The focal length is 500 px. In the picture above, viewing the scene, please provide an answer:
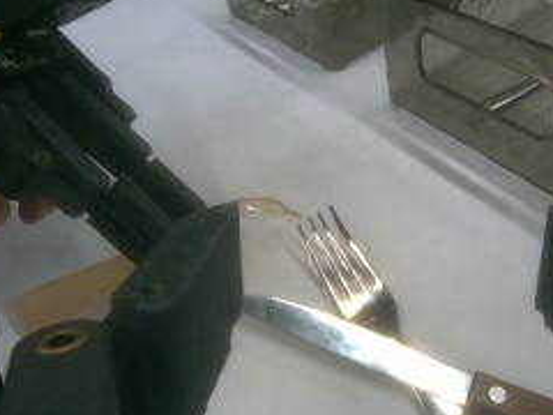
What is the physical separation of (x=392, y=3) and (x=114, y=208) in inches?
6.50

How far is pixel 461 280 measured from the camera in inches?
8.27

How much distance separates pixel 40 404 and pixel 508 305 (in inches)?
7.22

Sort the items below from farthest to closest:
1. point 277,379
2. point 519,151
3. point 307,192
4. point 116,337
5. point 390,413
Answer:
point 307,192
point 519,151
point 277,379
point 390,413
point 116,337

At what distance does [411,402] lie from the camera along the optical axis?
0.594 ft

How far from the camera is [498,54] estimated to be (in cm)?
20.4

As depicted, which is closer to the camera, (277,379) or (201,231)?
(201,231)

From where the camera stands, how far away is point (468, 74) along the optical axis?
0.992ft

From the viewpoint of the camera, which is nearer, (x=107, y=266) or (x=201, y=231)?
(x=201, y=231)

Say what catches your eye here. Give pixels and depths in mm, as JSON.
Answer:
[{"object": "knife", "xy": [365, 346], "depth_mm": 193}]

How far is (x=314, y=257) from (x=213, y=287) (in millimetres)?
156

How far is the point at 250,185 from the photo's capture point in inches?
11.15

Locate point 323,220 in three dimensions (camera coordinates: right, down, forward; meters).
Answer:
(0.024, 0.006, 0.251)

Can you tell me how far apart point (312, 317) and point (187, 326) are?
138mm

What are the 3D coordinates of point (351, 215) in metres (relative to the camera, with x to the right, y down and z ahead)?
(0.038, 0.004, 0.251)

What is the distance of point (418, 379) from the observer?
179 millimetres

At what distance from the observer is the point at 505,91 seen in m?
0.28

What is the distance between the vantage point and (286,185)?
27.6cm
